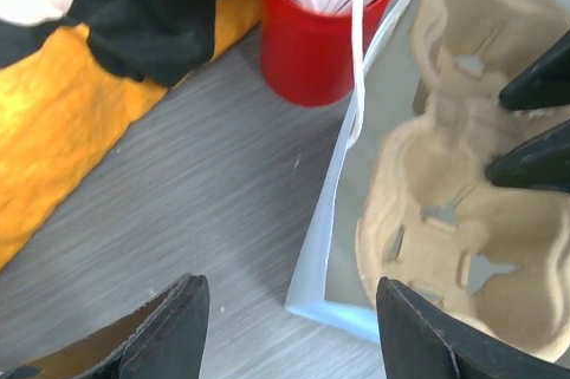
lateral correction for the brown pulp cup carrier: right
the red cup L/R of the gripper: right
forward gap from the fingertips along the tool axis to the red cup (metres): 0.28
